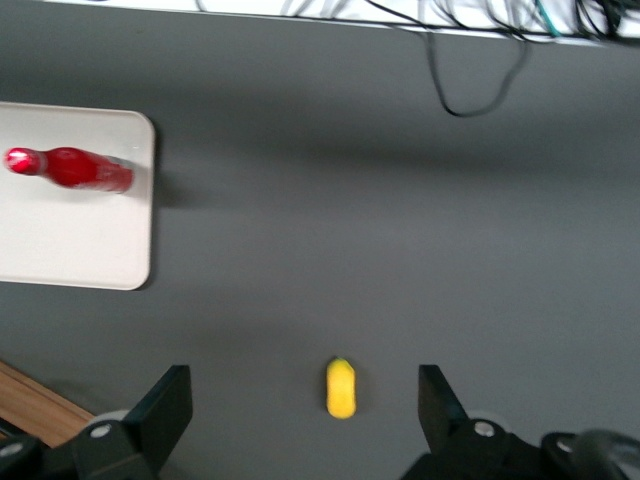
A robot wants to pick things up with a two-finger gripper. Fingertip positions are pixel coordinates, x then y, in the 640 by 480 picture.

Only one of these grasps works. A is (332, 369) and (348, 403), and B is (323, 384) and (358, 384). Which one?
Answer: B

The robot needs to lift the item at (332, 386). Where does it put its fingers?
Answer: [[321, 386], [360, 386]]

